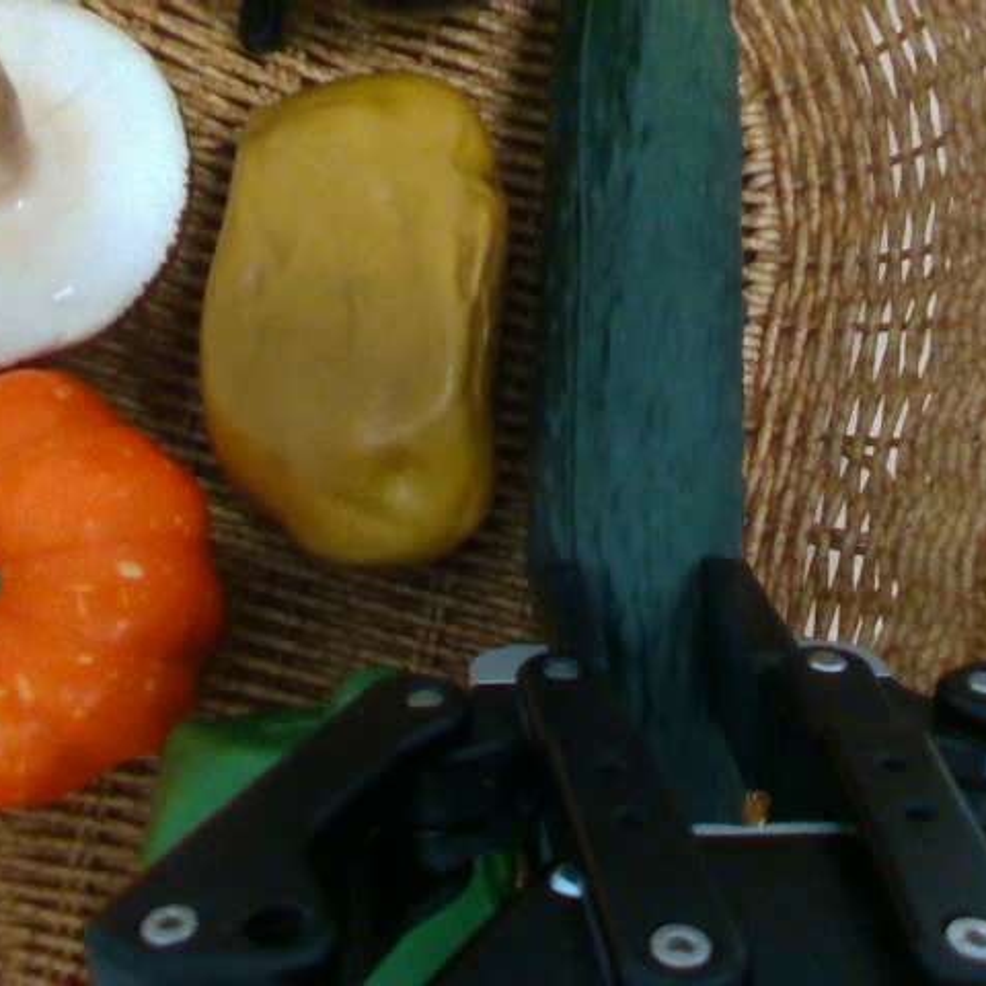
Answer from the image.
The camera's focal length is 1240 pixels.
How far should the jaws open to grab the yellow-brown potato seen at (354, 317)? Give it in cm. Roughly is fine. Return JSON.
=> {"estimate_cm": 5}
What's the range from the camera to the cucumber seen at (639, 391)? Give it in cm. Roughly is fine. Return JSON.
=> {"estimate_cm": 21}
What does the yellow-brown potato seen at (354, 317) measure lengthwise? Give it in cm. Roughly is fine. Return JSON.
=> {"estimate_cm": 9}
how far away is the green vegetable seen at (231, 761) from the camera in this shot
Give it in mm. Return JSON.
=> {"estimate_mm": 195}
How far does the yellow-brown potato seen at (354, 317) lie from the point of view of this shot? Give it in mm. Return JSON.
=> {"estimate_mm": 217}
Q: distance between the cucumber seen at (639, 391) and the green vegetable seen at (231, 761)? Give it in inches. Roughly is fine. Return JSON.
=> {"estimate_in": 4}
